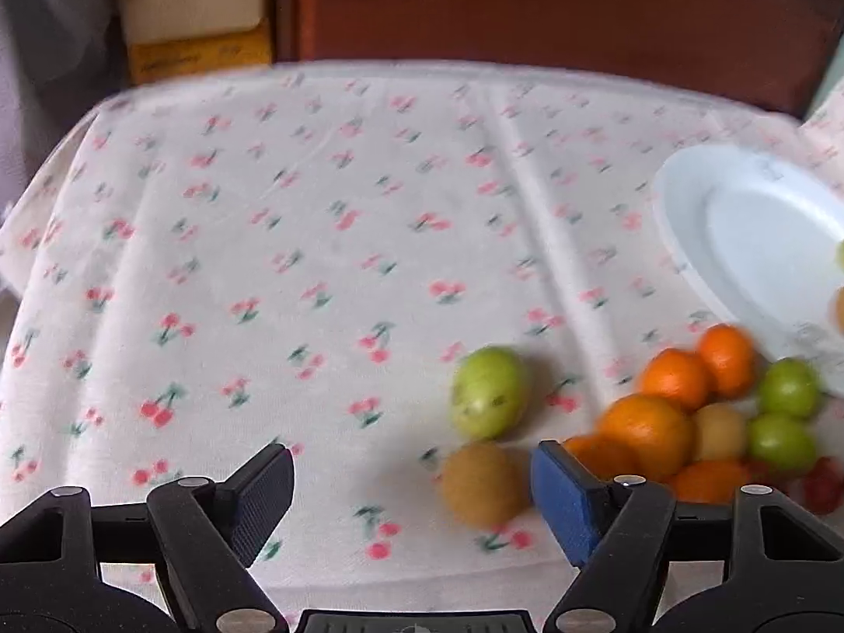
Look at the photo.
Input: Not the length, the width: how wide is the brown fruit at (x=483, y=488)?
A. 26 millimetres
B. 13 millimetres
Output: A
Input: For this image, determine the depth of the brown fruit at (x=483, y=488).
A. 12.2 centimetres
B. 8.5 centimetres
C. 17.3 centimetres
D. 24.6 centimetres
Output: C
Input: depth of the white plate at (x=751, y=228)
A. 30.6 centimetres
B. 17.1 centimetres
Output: A
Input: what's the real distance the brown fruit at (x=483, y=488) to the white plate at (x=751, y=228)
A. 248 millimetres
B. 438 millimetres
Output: A
